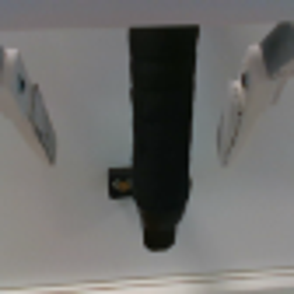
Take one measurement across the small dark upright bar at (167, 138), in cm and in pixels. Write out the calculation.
Actual span ≈ 2.7 cm
Edge pixels: (134, 138), (190, 138)
Apparent span = 190 - 134 = 56 px
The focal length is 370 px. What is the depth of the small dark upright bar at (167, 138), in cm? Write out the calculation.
Distance = focal length × actual span / apparent span = 370 × 2.7 / 56 = 17.8 cm
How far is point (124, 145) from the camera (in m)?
0.280
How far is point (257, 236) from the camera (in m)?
0.330
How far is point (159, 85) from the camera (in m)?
0.164
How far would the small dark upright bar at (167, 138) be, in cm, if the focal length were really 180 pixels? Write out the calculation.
Distance = focal length × actual span / apparent span = 180 × 2.7 / 56 = 8.7 cm
